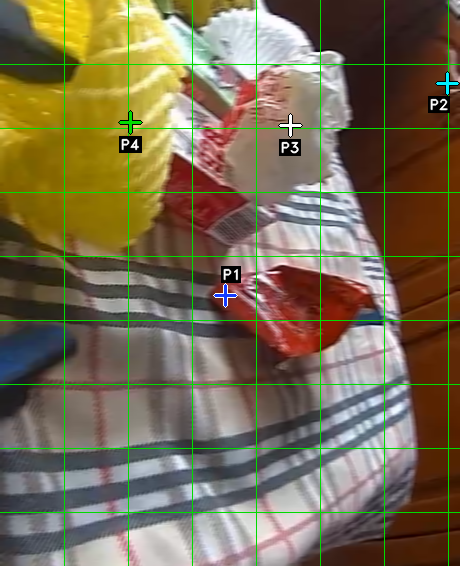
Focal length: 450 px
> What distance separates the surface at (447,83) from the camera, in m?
about 0.999 m
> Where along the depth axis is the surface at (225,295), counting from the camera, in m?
about 0.215 m
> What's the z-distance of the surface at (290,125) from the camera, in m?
about 0.174 m
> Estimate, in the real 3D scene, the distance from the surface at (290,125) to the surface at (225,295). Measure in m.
about 0.084 m
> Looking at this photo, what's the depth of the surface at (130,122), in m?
about 0.108 m
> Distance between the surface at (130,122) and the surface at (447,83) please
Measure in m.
about 1.164 m
